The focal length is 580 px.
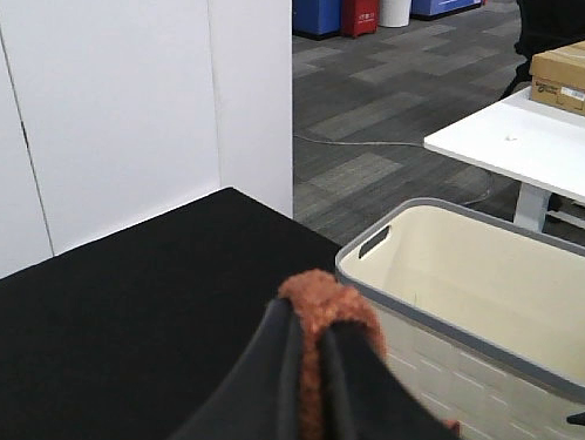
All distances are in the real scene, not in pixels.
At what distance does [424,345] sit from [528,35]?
2.36m

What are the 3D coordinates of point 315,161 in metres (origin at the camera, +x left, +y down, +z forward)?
(-0.112, -0.279, 2.733)

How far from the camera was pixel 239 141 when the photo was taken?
4.438 feet

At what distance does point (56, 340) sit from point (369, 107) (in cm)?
270.2

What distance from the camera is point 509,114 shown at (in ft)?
5.43

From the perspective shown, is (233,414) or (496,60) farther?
(496,60)

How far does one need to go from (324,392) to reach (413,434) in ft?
0.07

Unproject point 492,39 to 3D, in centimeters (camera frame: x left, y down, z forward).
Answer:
(-153.7, -138.5, 436.0)

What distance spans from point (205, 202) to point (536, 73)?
1.11 meters

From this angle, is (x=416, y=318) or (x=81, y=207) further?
(x=81, y=207)

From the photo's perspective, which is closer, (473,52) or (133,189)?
(133,189)

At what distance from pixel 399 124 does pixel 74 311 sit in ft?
8.03

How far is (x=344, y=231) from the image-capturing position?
2.21 m

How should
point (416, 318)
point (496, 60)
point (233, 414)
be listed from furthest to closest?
point (496, 60) → point (416, 318) → point (233, 414)

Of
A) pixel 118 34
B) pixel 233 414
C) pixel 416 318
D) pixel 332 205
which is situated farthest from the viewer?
pixel 332 205

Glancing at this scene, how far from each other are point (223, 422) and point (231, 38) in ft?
4.02

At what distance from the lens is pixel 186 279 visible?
963mm

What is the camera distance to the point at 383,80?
144.68 inches

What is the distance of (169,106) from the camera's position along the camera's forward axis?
1.14 m

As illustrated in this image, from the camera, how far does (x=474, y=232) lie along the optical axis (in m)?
0.84

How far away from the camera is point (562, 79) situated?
1.64 metres

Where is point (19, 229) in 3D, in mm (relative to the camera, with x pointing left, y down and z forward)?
(468, 15, 1012)

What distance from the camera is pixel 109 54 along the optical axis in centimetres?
100.8
